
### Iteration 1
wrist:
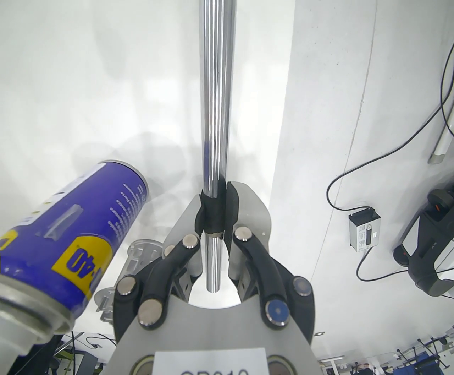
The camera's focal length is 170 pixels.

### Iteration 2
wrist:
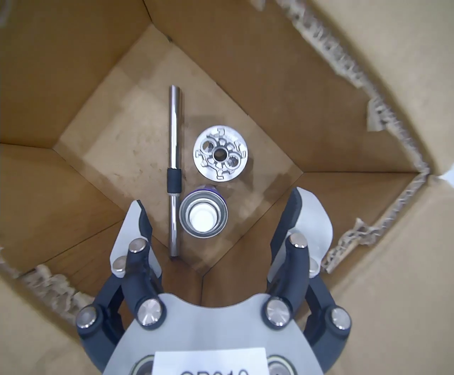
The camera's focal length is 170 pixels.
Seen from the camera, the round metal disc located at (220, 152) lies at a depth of 7.4 inches.
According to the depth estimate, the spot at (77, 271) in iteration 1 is 2.5 inches from the camera.
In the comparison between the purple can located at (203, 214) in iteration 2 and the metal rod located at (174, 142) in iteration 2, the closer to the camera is the purple can.
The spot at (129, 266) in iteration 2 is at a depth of 2.9 inches.
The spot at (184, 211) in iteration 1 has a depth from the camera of 4.3 inches.
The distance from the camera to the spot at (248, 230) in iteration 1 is 3.3 inches.
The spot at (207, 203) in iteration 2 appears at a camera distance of 7.3 inches.
